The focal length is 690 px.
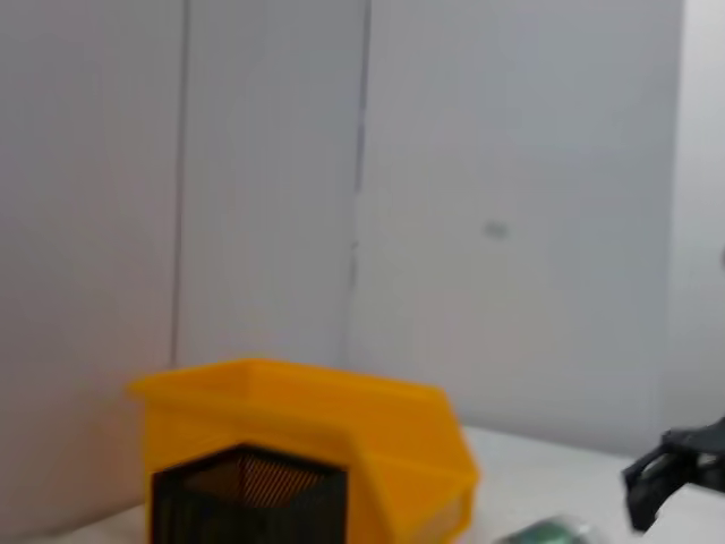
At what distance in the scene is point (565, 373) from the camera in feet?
2.770

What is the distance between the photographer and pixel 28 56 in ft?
1.481

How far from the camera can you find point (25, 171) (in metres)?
0.455

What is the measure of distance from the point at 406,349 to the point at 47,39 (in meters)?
0.604

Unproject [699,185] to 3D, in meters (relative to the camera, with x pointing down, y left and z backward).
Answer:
(-0.183, -0.705, -1.425)

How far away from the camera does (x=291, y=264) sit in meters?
0.789

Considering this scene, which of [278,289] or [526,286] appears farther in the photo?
[526,286]

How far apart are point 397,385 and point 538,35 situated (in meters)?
0.536

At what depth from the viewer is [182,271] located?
0.605 m

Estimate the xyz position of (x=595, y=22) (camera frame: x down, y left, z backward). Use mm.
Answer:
(-301, -286, -829)

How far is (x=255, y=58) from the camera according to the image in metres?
0.696

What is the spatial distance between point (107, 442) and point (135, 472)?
0.046 metres

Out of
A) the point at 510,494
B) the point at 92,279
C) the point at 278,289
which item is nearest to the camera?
the point at 92,279

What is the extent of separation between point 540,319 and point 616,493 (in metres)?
0.244

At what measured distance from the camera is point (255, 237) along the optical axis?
28.08 inches

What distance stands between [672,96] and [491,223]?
24.9 cm

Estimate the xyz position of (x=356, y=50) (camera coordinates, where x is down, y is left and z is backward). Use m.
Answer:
(-0.299, -0.002, -0.922)

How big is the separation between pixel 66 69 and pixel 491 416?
0.640 metres

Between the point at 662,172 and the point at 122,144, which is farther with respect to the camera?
the point at 662,172

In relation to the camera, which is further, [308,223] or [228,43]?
[308,223]

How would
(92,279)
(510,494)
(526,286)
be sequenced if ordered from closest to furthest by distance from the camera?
1. (92,279)
2. (510,494)
3. (526,286)

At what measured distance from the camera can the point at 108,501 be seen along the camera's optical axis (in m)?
0.544

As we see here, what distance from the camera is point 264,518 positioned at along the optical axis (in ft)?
0.984
